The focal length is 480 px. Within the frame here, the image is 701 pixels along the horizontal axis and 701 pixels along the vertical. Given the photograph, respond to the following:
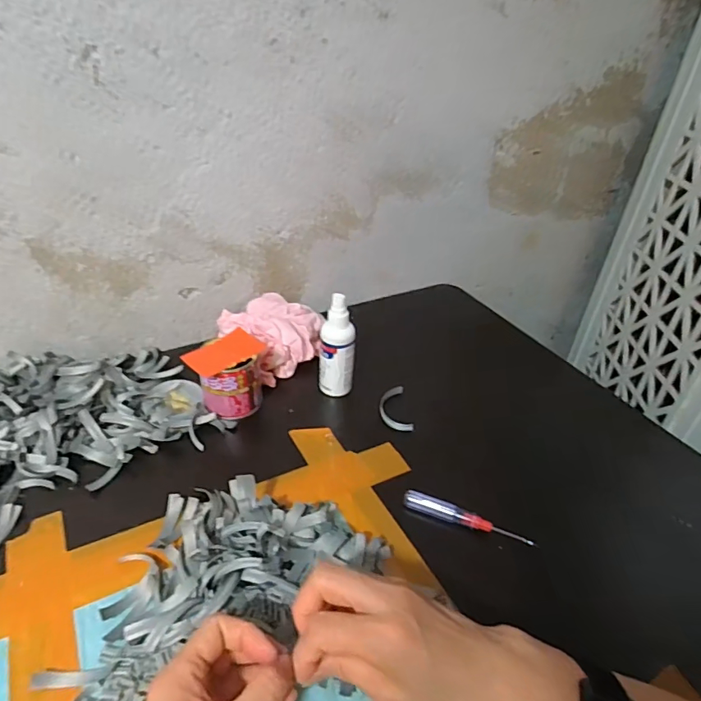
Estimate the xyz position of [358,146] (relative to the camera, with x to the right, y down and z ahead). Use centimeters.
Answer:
(1.0, -26.8, 62.7)

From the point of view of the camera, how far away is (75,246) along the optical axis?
1.708 feet

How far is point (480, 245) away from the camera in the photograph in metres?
0.841

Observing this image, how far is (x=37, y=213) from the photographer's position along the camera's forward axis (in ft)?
1.601

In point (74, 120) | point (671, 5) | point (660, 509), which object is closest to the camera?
point (74, 120)

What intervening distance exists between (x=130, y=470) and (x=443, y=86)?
1.984 ft

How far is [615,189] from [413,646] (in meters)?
0.911

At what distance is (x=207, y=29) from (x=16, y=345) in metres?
0.400

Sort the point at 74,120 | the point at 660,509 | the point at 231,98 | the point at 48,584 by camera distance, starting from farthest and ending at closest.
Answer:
1. the point at 660,509
2. the point at 231,98
3. the point at 74,120
4. the point at 48,584

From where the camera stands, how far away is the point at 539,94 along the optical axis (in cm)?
72.0

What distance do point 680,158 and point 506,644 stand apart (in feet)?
2.442

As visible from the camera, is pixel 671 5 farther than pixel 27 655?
Yes

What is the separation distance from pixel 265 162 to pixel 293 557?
17.30 inches

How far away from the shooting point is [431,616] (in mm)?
283

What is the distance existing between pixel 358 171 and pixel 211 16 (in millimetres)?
246

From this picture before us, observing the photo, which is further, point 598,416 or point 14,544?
point 598,416

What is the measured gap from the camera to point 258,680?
0.271 m

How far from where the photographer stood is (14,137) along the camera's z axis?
1.462ft

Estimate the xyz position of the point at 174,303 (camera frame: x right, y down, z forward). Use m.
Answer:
(-0.226, -0.061, 0.612)

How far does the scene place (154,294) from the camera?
0.593 meters

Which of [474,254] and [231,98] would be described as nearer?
[231,98]

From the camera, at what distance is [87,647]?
344 mm

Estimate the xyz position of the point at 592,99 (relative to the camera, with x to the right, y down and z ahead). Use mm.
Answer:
(390, -405, 770)
